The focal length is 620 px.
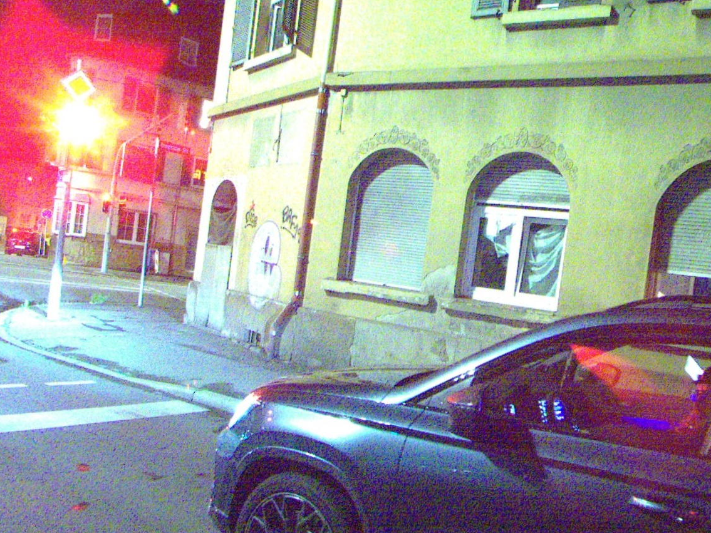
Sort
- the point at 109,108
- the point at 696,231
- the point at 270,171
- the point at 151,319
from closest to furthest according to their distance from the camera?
the point at 696,231 < the point at 270,171 < the point at 151,319 < the point at 109,108

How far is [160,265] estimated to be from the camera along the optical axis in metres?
32.6

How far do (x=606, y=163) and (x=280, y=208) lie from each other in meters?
5.01

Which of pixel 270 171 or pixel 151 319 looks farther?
pixel 151 319

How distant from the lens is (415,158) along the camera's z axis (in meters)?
8.31

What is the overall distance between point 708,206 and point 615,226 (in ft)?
3.19

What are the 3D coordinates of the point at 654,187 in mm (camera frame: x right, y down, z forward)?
(3229, -823, 6420)

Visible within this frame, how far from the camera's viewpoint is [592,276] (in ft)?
22.1

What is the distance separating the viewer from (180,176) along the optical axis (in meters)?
33.3

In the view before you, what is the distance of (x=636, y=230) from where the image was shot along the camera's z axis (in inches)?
256

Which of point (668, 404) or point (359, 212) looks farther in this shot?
point (359, 212)

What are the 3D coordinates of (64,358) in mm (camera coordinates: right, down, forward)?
(-3680, 1135, 8249)

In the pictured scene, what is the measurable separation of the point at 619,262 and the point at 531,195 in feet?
4.51

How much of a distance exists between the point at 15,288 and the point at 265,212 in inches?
382

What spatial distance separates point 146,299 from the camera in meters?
18.1

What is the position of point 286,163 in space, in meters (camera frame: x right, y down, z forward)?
(-1.04, -1.54, 9.78)

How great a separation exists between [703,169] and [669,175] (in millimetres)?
406

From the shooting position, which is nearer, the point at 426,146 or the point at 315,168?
the point at 426,146

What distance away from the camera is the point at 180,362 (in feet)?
28.1

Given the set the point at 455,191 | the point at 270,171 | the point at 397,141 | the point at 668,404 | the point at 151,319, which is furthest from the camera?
the point at 151,319

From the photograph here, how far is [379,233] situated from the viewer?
28.0 ft

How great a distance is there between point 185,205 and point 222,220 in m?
22.8

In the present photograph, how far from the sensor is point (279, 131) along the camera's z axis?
10061mm
